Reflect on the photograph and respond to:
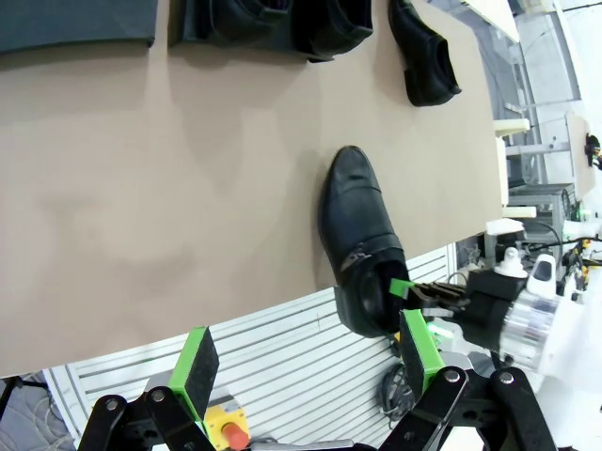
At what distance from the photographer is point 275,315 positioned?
633 mm

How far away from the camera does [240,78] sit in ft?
1.403

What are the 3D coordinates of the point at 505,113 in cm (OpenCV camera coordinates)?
(216.2, -127.0, 307.2)

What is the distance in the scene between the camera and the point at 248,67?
43.4 centimetres

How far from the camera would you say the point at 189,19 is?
1.033ft

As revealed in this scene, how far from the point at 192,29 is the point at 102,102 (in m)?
0.134

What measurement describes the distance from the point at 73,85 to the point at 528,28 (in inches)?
188.36

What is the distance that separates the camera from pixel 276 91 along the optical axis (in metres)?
0.460

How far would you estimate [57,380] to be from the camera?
0.407 m

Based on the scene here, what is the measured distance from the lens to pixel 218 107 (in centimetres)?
41.3

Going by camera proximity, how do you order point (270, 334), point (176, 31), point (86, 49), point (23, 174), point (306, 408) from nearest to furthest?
point (23, 174), point (86, 49), point (176, 31), point (270, 334), point (306, 408)

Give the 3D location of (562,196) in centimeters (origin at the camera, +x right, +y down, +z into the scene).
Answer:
(183.3, -24.4, 192.0)

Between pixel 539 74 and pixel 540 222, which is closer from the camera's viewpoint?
pixel 540 222

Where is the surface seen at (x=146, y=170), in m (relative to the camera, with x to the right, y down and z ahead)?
(-0.185, -0.071, 0.366)

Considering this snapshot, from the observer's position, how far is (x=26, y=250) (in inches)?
11.29

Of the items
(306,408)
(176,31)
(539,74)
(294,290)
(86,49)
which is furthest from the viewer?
(539,74)

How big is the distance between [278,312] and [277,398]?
0.189m

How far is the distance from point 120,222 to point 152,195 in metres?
0.049

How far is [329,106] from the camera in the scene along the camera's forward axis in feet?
1.690

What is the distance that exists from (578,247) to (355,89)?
2532 mm

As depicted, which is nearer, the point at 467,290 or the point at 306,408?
the point at 467,290

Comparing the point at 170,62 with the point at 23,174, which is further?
the point at 170,62

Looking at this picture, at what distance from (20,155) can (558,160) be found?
4.947 m
